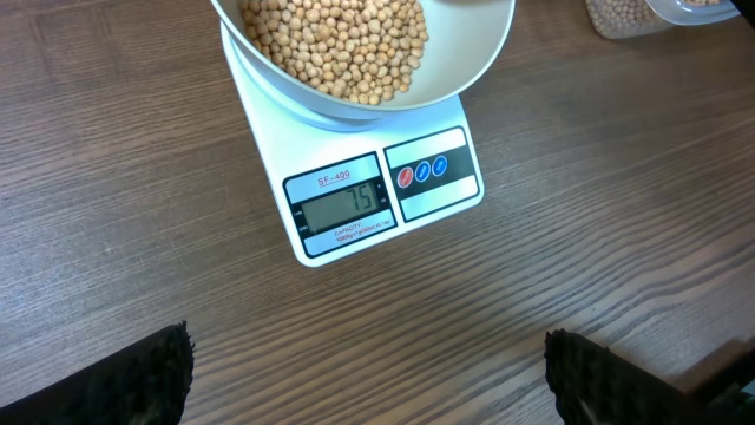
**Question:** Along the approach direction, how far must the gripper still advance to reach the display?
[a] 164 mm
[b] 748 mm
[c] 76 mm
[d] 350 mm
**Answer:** a

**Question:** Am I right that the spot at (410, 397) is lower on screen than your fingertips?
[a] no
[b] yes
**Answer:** b

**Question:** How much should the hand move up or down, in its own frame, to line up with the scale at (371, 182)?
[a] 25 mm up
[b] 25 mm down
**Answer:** b

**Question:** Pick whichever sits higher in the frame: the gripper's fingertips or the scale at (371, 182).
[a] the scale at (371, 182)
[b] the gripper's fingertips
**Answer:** a

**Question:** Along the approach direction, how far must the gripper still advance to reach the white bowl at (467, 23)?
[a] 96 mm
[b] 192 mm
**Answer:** b

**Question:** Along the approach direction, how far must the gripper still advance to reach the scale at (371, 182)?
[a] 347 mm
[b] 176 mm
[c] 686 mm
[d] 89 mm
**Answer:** b

